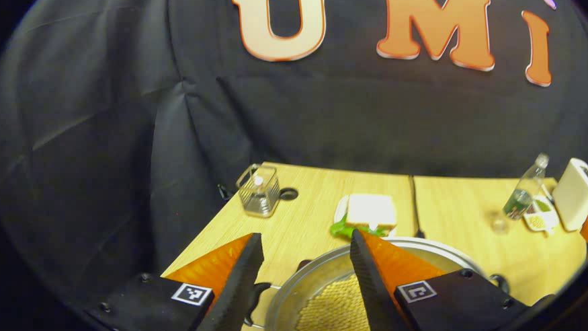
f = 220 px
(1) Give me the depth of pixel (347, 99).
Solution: around 546mm
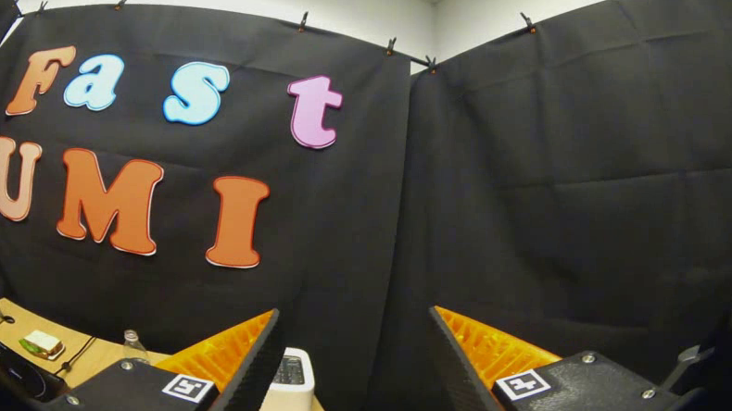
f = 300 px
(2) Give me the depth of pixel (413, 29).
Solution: around 2140mm
